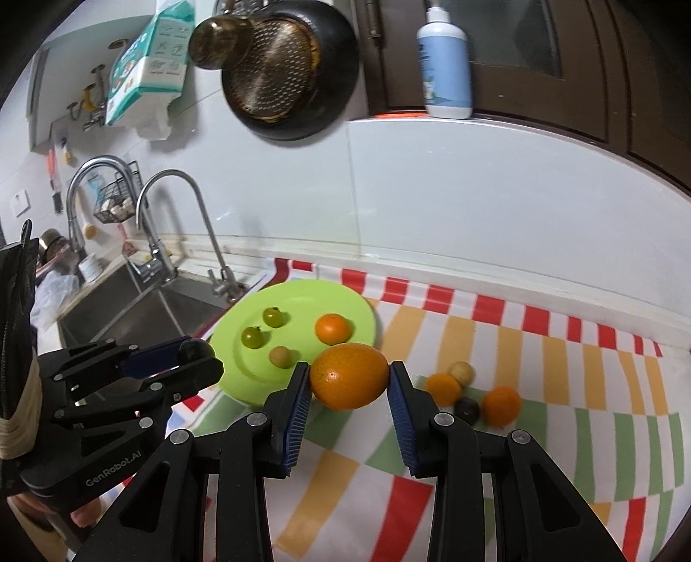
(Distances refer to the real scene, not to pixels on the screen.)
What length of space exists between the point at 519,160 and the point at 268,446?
33.8 cm

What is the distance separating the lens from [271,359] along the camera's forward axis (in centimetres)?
28.7

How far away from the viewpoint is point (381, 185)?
12.85 inches

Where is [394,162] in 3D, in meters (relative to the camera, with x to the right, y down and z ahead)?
(0.056, -0.169, 0.299)

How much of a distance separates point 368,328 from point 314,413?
0.385 ft

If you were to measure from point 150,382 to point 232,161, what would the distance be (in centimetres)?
41.5

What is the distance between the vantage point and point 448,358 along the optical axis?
288 mm

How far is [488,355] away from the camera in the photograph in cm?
28.0

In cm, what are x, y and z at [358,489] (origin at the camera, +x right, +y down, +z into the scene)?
(0.8, 16.2, 18.4)

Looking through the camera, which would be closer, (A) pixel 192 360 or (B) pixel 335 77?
(A) pixel 192 360

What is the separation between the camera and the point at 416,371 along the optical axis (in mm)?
280

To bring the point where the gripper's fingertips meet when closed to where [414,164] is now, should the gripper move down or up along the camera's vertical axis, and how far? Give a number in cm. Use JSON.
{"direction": "up", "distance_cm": 19.9}

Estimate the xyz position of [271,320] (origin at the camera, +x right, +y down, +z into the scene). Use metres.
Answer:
(-0.103, 0.030, 0.342)

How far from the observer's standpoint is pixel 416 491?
176mm

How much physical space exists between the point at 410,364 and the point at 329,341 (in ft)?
0.31

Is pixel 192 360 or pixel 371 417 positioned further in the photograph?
pixel 371 417

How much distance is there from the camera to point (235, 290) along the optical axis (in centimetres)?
45.1

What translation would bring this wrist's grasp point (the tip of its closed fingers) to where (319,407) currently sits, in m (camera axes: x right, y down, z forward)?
(-0.032, 0.076, 0.126)

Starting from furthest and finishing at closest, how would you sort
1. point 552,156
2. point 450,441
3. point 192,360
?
point 552,156 > point 192,360 > point 450,441

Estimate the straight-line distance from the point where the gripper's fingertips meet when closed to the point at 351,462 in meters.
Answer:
0.13

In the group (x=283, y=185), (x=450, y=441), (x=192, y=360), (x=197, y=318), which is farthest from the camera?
(x=197, y=318)

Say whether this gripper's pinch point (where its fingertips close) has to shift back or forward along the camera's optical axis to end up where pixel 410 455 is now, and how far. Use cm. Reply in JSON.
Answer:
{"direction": "back", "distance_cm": 5.9}

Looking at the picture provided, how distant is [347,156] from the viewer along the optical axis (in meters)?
0.32

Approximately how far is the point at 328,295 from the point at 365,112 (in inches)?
10.80

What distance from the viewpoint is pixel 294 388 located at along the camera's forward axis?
94 mm

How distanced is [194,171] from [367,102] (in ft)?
1.22

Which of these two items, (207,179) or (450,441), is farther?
(207,179)
